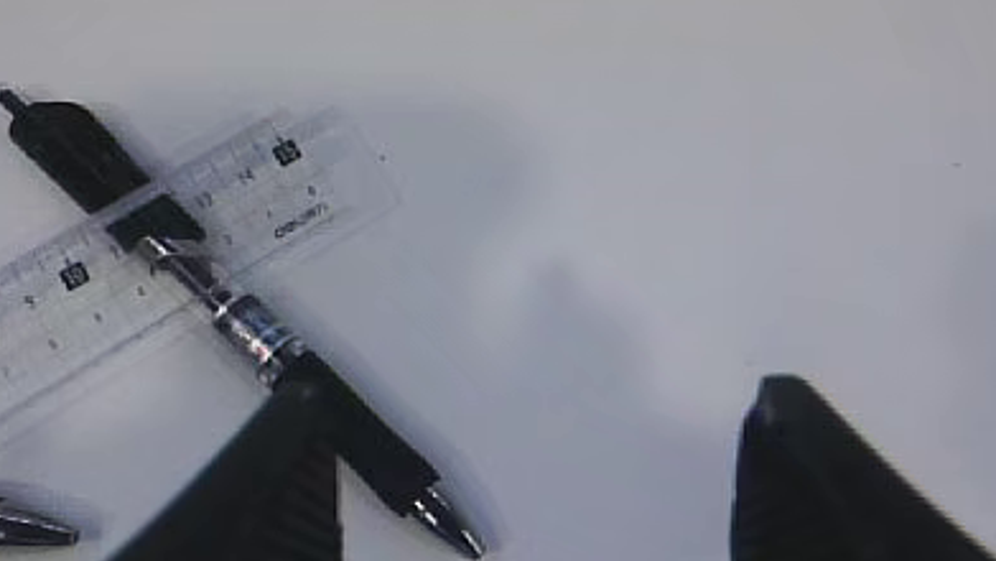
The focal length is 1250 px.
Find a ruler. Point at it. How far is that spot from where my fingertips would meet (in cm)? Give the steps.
Where the fingertips would meet: pixel (529, 416), depth ≈ 12.1 cm
Ruler: pixel (286, 184), depth ≈ 26.9 cm
Ahead = object depth - fingertip depth = 26.9 - 12.1 = 14.8 cm
Right of the fingertips ≈ -5.4 cm
Down from the fingertips ≈ -1.9 cm
Straight-line distance = √(ahead² + right² + down²) = √(14.8² + (-5.4)² + (-1.9)²) = 15.9 cm
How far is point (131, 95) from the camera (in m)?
0.288
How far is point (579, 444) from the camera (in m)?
0.258
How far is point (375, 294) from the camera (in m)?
0.270
